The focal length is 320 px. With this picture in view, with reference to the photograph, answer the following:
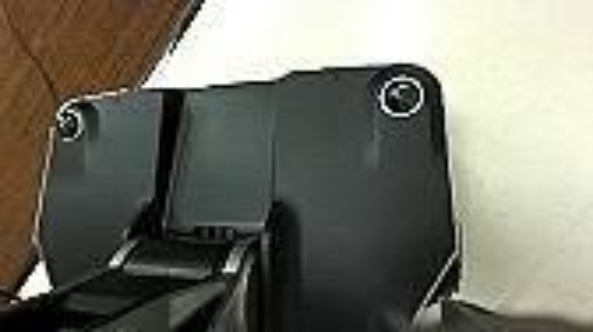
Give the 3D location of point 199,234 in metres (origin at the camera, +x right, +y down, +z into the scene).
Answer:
(-0.141, 0.101, 0.468)

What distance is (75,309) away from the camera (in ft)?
0.874

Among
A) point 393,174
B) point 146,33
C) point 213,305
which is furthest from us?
point 146,33

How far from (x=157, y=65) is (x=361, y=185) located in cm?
71.0

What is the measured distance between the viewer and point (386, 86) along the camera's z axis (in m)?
0.419

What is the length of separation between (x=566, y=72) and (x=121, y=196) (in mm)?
828

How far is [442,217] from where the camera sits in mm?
381

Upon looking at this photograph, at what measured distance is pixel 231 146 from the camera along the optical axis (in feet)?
1.666

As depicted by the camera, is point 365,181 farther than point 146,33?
No

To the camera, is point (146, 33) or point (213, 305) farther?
point (146, 33)

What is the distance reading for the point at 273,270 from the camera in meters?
0.389

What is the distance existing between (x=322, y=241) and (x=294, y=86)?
0.724 ft

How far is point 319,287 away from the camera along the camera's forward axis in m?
0.386

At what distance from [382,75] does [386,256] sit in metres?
0.232

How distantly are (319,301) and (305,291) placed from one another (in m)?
0.021

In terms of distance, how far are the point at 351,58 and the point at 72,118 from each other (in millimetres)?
562

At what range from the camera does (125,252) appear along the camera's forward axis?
0.383 metres

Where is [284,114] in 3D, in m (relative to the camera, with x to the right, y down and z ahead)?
(-0.016, -0.073, 0.455)

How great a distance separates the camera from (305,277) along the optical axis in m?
0.390

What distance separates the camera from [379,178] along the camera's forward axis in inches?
15.99

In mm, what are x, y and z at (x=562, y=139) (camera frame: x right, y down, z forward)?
(502, -50, 598)

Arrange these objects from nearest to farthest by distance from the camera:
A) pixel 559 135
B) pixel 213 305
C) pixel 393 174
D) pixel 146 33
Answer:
pixel 213 305
pixel 393 174
pixel 559 135
pixel 146 33
